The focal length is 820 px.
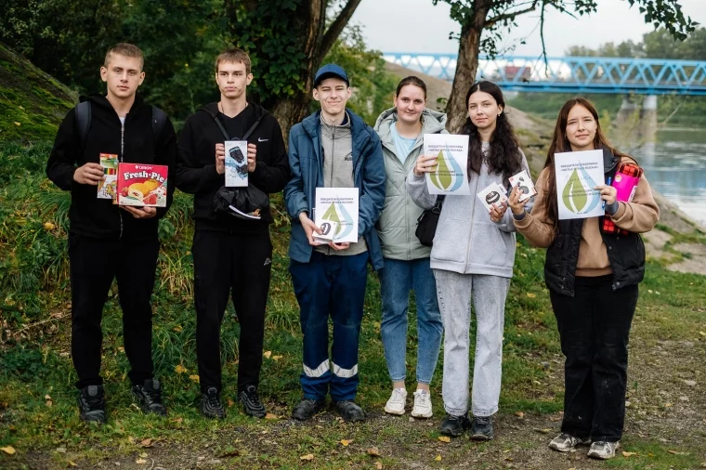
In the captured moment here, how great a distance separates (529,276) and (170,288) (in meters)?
4.67

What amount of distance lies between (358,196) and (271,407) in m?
1.54

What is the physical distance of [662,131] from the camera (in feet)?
156

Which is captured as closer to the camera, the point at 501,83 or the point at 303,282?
the point at 303,282

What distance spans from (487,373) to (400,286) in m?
0.73

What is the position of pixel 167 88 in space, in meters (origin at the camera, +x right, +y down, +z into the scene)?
(-3.17, -2.51, 14.11)

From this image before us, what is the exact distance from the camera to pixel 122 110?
455cm

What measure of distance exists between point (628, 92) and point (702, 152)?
351 inches

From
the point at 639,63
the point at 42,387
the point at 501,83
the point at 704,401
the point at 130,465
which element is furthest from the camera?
the point at 639,63

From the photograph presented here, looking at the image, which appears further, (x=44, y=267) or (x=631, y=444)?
(x=44, y=267)

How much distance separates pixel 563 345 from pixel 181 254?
367 cm

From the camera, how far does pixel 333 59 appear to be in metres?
15.9

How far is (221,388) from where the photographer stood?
499 cm

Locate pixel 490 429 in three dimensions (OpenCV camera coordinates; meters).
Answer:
(0.80, 1.13, 4.79)

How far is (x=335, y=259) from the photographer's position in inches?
189

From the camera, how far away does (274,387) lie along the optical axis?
5484 mm

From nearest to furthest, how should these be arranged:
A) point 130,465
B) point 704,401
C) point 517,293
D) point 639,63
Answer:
point 130,465
point 704,401
point 517,293
point 639,63

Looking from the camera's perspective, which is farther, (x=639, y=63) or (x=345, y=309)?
(x=639, y=63)

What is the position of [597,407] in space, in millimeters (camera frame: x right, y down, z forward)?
(1359, 957, 4574)

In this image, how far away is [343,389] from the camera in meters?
5.07

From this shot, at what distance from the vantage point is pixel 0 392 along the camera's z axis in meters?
5.00

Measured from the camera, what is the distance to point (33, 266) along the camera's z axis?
6.42 meters

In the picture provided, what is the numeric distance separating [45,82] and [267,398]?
20.6 feet
